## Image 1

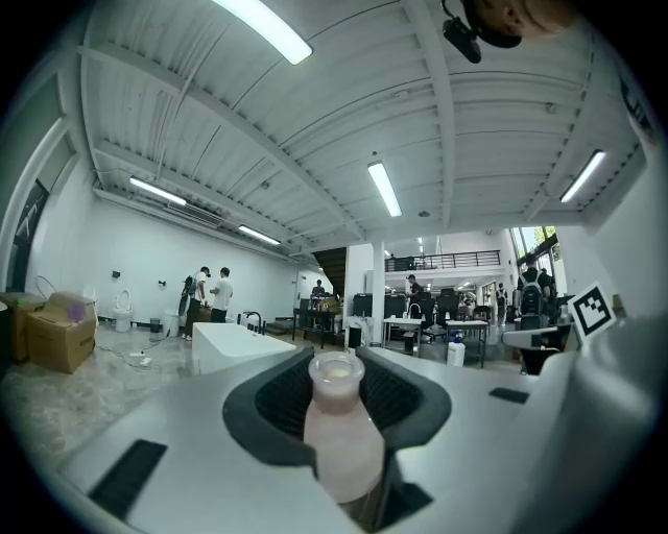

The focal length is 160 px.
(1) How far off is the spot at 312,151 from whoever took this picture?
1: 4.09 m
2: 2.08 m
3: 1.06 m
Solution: 2: 2.08 m
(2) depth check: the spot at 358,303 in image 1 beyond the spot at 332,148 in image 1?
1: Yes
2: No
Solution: 1: Yes
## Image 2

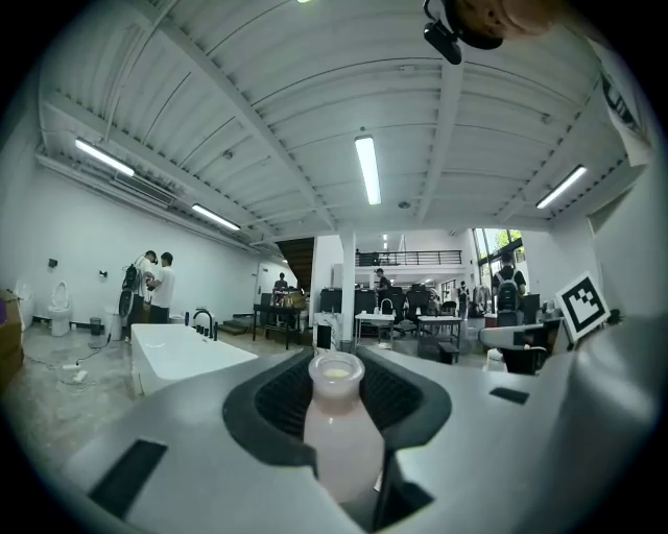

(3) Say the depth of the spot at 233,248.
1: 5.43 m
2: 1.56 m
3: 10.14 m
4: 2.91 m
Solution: 1: 5.43 m
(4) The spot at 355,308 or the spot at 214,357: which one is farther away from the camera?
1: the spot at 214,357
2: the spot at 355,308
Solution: 2: the spot at 355,308
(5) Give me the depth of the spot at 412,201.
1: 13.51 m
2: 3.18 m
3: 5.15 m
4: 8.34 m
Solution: 2: 3.18 m
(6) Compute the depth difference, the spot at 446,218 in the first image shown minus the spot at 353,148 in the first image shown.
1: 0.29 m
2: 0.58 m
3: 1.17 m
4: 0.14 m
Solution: 3: 1.17 m
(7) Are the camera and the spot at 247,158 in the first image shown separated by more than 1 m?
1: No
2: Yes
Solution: 2: Yes
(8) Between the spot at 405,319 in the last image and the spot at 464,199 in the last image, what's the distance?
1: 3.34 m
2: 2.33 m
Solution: 1: 3.34 m
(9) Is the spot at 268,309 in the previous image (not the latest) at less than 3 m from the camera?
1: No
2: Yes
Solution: 1: No
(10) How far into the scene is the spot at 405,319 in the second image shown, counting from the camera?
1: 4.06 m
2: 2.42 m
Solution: 1: 4.06 m
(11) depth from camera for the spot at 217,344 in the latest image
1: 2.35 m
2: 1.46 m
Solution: 2: 1.46 m
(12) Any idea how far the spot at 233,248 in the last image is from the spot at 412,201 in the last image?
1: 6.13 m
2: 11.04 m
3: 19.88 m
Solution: 1: 6.13 m
